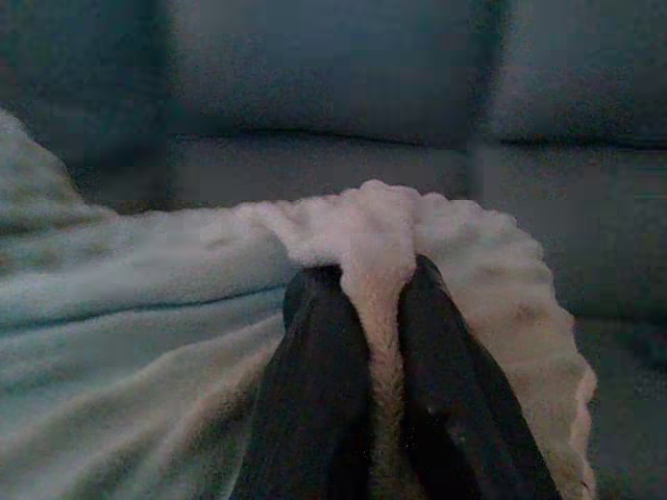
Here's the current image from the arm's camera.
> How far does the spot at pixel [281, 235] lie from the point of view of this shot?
10.6 centimetres
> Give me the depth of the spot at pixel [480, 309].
10.4 centimetres
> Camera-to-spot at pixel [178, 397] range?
8.4 centimetres
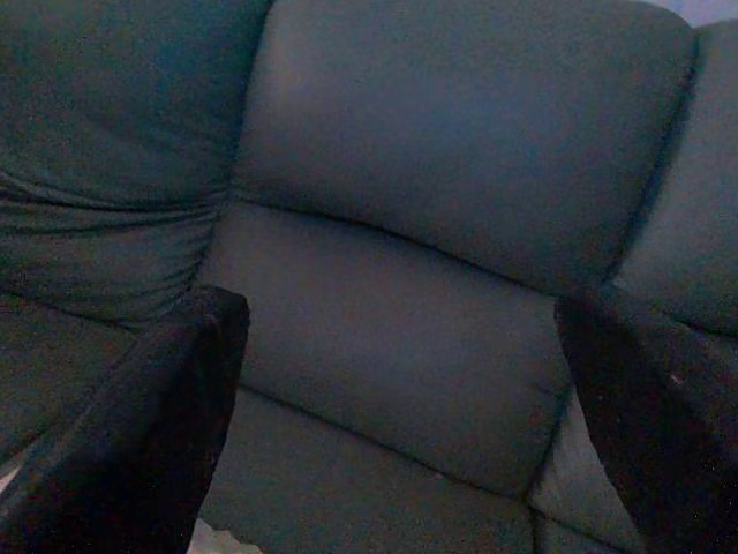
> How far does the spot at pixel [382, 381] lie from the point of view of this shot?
56.4 centimetres
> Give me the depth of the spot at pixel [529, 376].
52.5 centimetres
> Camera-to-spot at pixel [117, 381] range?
6.3 centimetres
